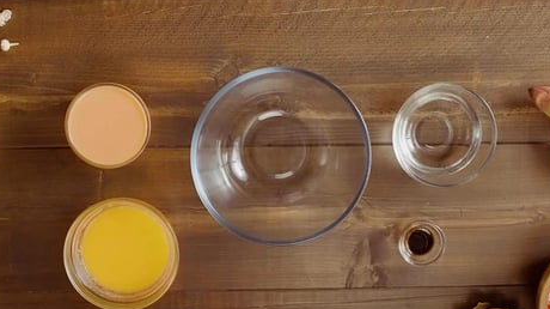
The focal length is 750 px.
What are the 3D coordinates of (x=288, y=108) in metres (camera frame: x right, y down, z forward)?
(0.02, -0.06, 1.05)

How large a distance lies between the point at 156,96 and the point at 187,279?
261mm

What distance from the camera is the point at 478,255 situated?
1060mm

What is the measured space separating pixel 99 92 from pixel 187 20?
0.16 m

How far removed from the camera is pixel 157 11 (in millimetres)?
1056

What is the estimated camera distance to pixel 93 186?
1054 mm

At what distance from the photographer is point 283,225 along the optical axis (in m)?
1.05

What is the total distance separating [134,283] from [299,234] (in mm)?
240

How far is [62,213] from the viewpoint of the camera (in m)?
1.06

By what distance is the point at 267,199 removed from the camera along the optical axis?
1.05 m

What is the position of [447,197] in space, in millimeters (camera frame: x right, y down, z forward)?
(241, 59, 1053)

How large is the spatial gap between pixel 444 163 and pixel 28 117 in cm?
59

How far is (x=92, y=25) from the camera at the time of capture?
106 cm

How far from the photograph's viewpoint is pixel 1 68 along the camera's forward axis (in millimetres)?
1058

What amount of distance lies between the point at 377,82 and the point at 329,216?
20cm

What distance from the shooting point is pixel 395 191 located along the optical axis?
1.06 metres

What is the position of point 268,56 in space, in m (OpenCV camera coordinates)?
(-0.01, -0.14, 1.05)

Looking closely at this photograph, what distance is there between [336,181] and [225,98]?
0.19 metres
